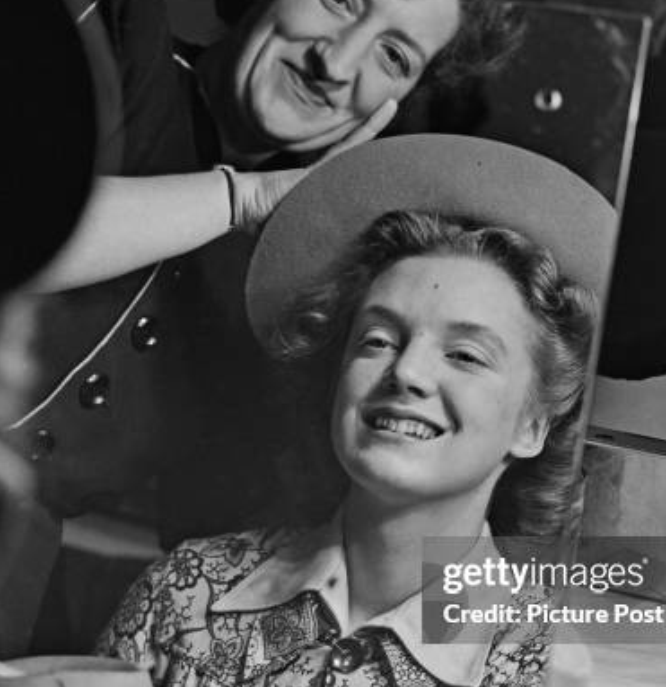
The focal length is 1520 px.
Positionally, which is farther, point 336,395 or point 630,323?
point 630,323

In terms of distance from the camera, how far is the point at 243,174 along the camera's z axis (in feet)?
4.20

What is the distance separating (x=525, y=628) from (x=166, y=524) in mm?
327

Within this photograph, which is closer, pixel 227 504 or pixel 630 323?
pixel 227 504

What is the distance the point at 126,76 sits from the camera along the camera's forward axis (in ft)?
4.24

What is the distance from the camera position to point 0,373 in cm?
134

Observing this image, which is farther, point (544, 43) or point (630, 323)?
point (630, 323)

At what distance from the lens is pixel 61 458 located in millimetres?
1350

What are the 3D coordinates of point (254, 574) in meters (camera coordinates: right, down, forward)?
(-0.07, 0.20, 1.33)

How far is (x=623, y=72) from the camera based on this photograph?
1.20 m

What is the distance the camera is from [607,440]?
65.5 inches

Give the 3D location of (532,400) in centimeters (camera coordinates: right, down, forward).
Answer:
(16, 5, 125)

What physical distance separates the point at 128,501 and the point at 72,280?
200 millimetres

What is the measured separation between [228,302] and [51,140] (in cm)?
21

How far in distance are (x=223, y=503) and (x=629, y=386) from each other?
0.52m

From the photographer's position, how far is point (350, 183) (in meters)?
1.26

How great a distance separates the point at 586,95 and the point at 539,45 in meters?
0.05

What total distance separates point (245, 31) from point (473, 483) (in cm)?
42

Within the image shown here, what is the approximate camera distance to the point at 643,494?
1662 millimetres

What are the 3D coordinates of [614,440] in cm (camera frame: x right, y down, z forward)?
(31, 11, 166)

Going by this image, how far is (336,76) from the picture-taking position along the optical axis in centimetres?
126
